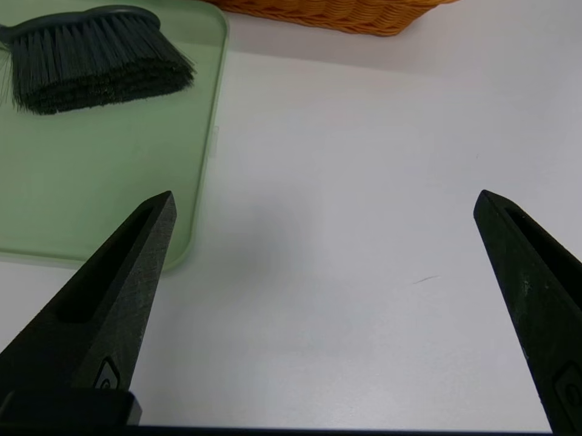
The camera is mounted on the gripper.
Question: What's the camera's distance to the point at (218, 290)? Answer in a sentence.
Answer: From where the picture was taken, the point at (218, 290) is about 12.6 inches away.

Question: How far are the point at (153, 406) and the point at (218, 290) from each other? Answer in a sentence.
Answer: distance from the point at (153, 406) to the point at (218, 290) is roughly 3.9 inches

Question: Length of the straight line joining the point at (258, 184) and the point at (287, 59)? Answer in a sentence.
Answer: The point at (258, 184) and the point at (287, 59) are 5.3 inches apart.

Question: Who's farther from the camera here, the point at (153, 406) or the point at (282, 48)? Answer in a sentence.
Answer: Comparing the point at (153, 406) with the point at (282, 48), the object at greater depth is the point at (282, 48).

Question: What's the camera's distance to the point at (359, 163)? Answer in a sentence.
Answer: The photo places the point at (359, 163) at a depth of 14.3 inches.

